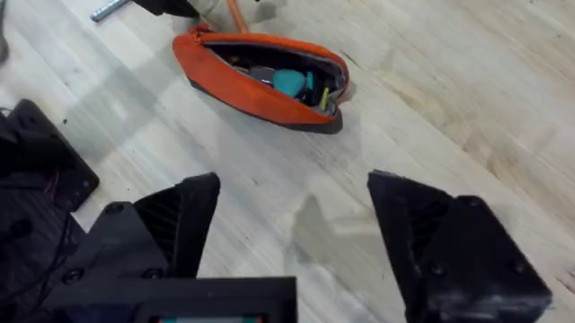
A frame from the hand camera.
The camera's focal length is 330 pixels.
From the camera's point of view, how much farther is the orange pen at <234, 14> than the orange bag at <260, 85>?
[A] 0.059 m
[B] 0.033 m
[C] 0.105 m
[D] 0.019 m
[C] 0.105 m
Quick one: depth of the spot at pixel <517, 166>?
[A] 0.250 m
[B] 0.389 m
[B] 0.389 m
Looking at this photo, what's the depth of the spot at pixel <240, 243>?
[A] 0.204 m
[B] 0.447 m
[B] 0.447 m
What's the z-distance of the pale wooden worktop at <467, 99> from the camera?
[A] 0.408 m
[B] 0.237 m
[A] 0.408 m
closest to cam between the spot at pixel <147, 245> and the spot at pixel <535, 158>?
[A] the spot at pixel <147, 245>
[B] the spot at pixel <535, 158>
[A] the spot at pixel <147, 245>
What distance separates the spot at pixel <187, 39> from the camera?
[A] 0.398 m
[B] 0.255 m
[A] 0.398 m
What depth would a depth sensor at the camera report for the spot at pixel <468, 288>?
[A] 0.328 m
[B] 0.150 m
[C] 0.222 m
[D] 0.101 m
[D] 0.101 m
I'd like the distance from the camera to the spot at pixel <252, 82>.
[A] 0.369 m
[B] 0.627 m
[A] 0.369 m
